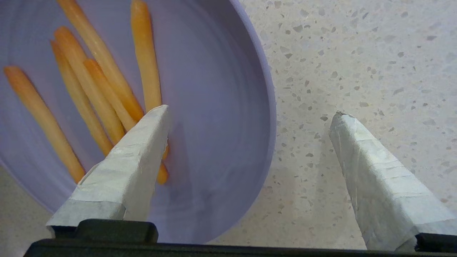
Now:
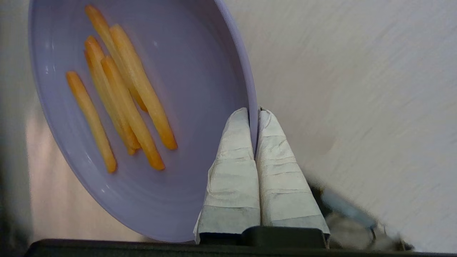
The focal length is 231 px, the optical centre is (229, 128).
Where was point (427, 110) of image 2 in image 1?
out of view
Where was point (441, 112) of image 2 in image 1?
out of view
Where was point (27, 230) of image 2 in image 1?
out of view
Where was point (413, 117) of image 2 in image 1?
out of view
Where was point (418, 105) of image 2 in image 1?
out of view
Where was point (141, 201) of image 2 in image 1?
out of view
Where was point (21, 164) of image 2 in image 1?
out of view
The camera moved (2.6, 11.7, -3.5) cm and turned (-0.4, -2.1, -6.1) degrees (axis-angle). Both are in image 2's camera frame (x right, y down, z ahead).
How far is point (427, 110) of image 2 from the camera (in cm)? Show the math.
In image 1: out of view, so can't triangulate
Depth ≈ 17.0 cm
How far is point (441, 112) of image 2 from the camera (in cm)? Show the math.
In image 1: out of view, so can't triangulate
Depth ≈ 16.8 cm
